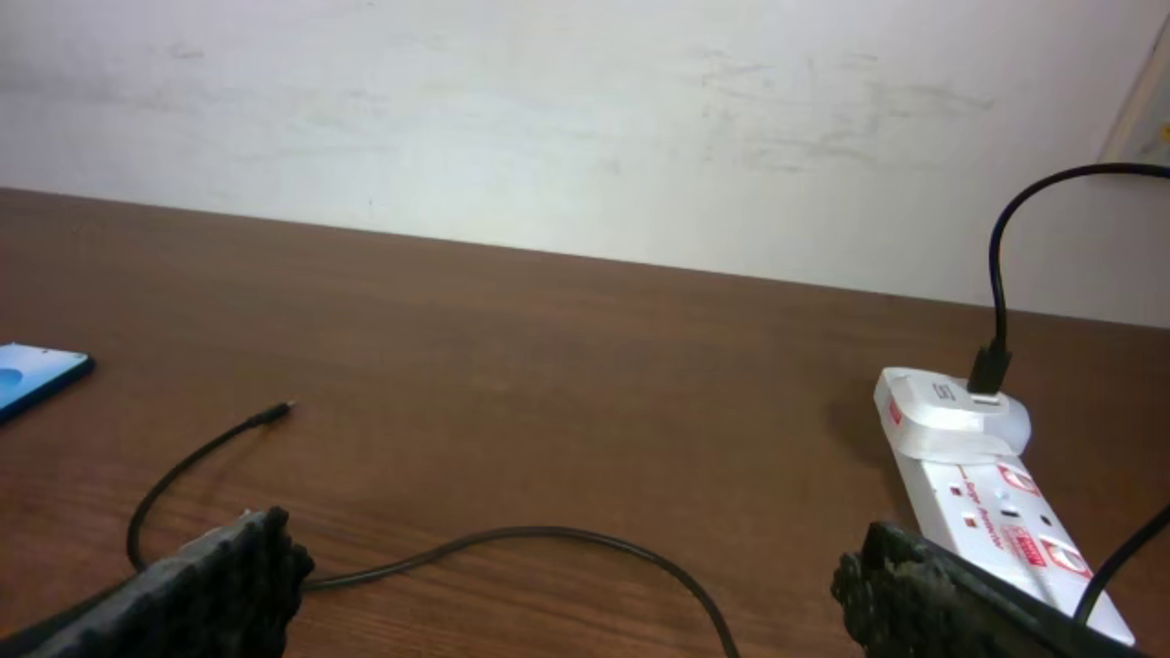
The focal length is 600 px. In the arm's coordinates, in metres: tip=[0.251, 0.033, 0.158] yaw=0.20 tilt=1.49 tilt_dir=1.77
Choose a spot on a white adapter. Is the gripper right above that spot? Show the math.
White adapter: at (951, 406)
Spot straight below the gripper: below the picture
Gap right in the picture ≈ 0.210 m
Gap up in the picture ≈ 0.200 m
Picture right, in the arm's axes = (cos(yaw), sin(yaw)) = (cos(0.20), sin(0.20)) = (0.980, 0.199)
Picture up, in the arm's axes = (-sin(yaw), cos(yaw)) = (-0.199, 0.980)
Move = gap right * picture right + gap up * picture up = 0.210 * (0.980, 0.199) + 0.200 * (-0.199, 0.980) = (0.166, 0.238) m
Target = tip + move = (0.251, 0.033) + (0.166, 0.238) = (0.417, 0.271) m
Length of the move = sqrt(0.166^2 + 0.238^2) = 0.290 m
Lined up (within 0.02 m)? 0.290 >= 0.02, so no
